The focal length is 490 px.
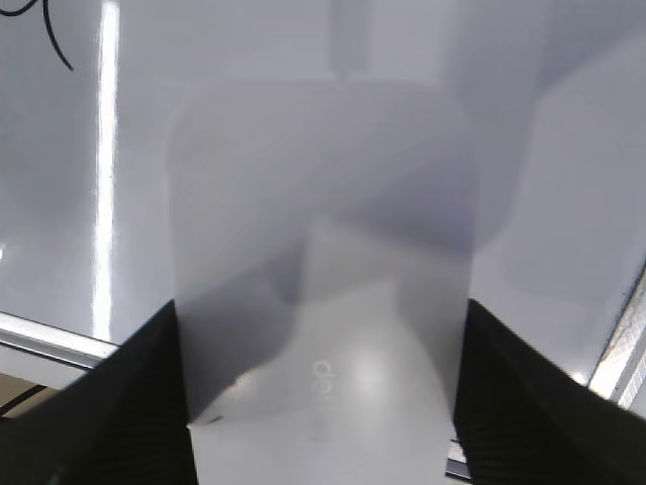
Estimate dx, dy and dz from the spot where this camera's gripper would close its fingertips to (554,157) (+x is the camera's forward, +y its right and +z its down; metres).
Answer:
(0.059, 0.084, -0.050)

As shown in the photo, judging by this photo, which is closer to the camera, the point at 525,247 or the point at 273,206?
the point at 273,206

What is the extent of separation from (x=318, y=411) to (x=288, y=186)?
0.174 feet

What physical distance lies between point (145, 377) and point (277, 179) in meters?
0.04

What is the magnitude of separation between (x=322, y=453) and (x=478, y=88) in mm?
131

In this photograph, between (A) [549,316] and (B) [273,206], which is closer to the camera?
(B) [273,206]

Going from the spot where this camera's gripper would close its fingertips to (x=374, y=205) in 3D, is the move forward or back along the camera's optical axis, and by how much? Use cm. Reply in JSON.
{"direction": "back", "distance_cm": 2.2}

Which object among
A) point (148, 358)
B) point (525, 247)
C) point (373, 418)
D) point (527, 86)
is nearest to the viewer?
point (148, 358)

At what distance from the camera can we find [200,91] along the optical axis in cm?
19.7

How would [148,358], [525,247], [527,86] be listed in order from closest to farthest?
[148,358], [527,86], [525,247]

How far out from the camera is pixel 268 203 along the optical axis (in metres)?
0.10

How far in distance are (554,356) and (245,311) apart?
6.23 inches

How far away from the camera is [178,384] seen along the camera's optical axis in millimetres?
101

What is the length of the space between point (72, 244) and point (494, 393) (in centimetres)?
21.0

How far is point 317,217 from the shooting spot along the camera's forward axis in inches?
3.91

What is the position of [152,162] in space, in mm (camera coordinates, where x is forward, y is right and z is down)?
(212, -74, -26)

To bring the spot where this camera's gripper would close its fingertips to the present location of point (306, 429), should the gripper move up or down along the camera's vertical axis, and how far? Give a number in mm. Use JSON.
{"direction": "down", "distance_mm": 22}

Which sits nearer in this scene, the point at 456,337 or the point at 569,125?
the point at 456,337

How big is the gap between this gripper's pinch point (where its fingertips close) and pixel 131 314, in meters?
0.16

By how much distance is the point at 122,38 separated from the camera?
0.20 meters

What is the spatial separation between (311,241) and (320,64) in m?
0.10

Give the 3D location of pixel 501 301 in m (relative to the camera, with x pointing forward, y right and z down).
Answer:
(0.205, 0.072, 0.032)

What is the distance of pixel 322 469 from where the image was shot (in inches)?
4.73

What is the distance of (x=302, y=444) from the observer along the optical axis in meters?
0.12

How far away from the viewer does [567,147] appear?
17.8 centimetres

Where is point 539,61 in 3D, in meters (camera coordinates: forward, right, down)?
(0.170, 0.073, -0.055)

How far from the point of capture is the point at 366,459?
0.394 ft
